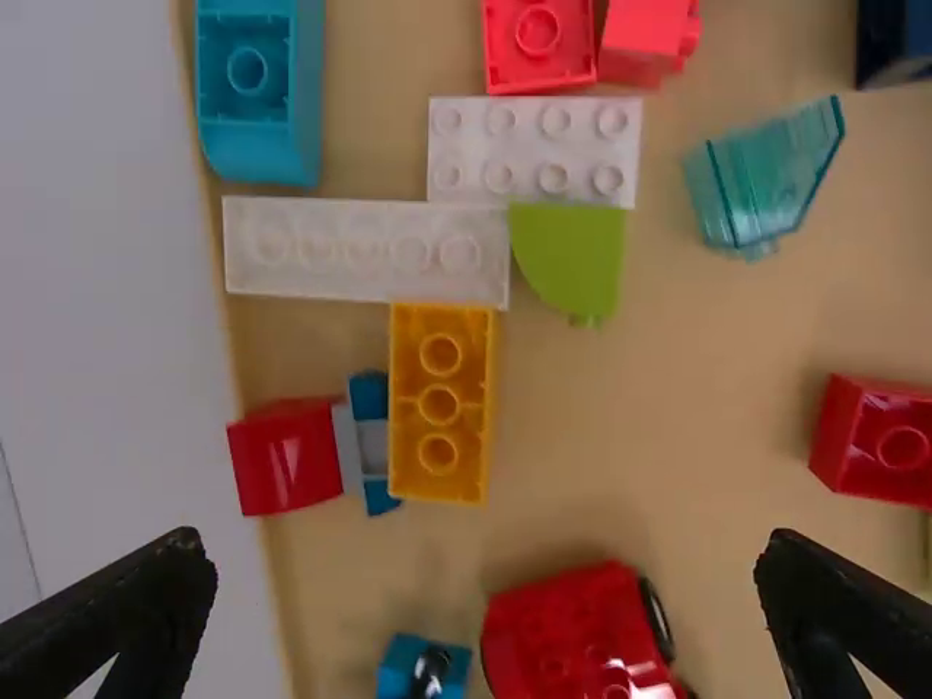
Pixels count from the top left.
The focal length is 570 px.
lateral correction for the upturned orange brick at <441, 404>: left
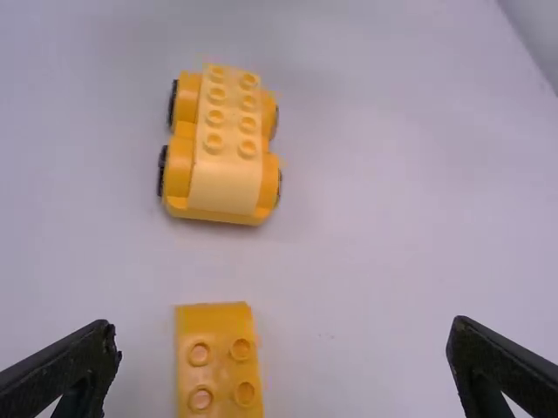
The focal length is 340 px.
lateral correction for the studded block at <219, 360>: left
